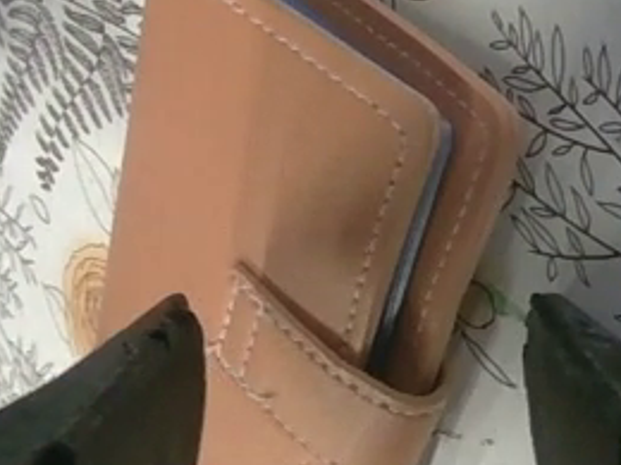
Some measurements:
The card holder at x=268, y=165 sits 15.4 cm from the camera.
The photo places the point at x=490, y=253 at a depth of 15.6 cm.
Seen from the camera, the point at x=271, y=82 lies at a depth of 15.0 cm.
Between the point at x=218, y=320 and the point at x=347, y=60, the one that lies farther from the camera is the point at x=218, y=320.
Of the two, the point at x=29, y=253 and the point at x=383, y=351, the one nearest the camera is the point at x=383, y=351.
